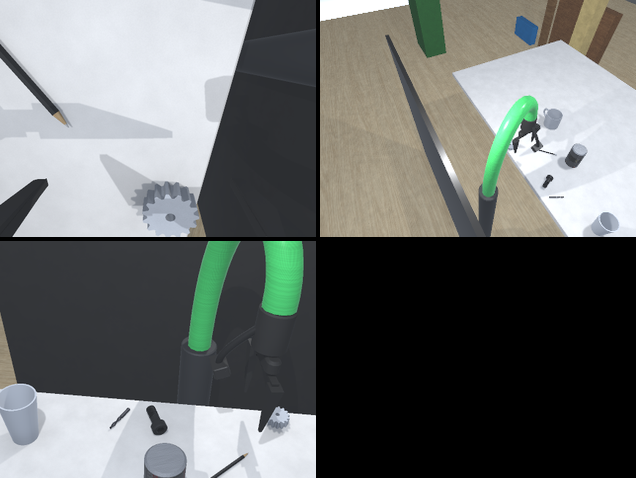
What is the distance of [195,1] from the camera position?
0.413ft

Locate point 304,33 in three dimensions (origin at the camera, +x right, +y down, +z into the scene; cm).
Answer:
(23.6, -13.7, 31.0)

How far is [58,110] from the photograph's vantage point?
0.480ft

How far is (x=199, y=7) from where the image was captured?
12.7 cm

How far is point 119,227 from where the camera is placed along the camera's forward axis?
192 millimetres

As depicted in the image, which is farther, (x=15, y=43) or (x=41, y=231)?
(x=41, y=231)

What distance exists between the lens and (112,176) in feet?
0.562

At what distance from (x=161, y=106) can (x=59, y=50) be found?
3.51 inches

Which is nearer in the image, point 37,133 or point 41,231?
point 37,133

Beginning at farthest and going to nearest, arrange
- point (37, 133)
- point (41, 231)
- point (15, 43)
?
point (41, 231) → point (37, 133) → point (15, 43)

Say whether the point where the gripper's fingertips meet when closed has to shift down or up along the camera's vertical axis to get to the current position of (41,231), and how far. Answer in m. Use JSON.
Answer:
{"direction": "down", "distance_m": 0.087}

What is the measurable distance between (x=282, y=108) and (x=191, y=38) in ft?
1.894

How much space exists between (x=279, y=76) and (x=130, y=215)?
1.175 feet

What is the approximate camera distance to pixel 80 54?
13.6 cm

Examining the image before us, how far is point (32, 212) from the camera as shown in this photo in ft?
0.611

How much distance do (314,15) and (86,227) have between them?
0.715 metres

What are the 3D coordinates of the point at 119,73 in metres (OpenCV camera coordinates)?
(-0.030, -0.035, 0.141)

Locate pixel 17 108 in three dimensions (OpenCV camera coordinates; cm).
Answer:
(-11.9, -0.8, 15.0)

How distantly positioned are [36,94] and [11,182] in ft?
0.334

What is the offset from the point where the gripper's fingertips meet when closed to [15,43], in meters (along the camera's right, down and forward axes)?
(-0.095, -0.093, 0.026)

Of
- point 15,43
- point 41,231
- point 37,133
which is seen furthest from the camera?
point 41,231

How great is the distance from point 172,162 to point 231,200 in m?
0.767

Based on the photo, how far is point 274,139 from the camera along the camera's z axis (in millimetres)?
602

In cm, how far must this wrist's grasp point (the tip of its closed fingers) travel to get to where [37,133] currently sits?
10.9

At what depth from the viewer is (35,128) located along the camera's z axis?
0.512 ft
